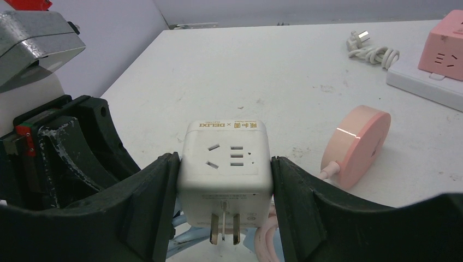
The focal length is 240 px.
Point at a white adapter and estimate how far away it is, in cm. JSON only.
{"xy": [225, 181], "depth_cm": 13.1}
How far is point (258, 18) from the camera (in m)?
0.670
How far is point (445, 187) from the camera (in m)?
0.272
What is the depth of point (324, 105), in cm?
40.1
